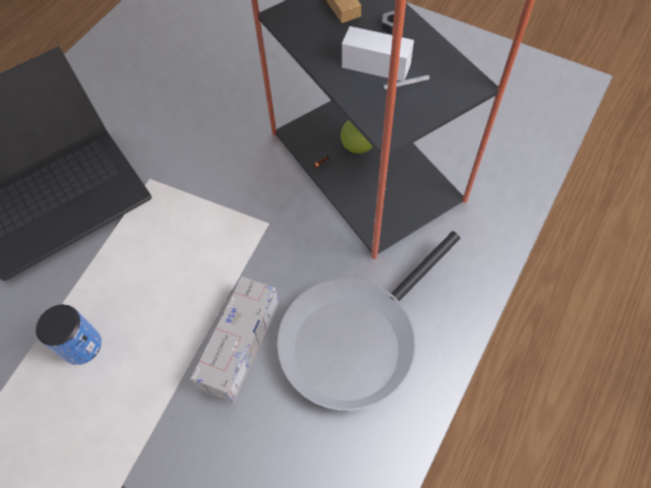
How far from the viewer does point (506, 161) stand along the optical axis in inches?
50.02

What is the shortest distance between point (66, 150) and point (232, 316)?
573 mm

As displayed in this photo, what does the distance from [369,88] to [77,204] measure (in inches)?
25.98

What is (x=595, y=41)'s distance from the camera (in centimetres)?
241.4

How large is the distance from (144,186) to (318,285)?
1.441 feet

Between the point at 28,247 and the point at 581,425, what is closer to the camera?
the point at 28,247

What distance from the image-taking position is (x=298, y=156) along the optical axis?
4.189 feet

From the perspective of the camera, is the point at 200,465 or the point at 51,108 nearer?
the point at 200,465

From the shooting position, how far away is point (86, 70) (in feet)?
4.68

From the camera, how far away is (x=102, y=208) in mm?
1220

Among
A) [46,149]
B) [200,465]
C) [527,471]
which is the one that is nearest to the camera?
[200,465]

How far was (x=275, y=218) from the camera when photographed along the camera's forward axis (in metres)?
1.22

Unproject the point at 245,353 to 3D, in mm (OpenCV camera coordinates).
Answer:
(-134, 184, 1010)

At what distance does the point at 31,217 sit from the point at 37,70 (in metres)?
0.29

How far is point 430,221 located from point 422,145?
19.2 cm

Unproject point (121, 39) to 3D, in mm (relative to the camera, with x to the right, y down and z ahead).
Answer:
(-502, -504, 1476)

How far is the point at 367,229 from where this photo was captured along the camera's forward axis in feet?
3.89

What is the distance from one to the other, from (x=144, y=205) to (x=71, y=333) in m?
0.34

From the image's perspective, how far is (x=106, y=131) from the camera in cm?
131.8

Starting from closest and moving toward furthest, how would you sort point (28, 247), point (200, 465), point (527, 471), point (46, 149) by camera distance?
point (200, 465), point (28, 247), point (46, 149), point (527, 471)

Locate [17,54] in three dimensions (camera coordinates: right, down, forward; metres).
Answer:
(-1.258, -0.775, 2.454)

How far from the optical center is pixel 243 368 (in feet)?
3.36
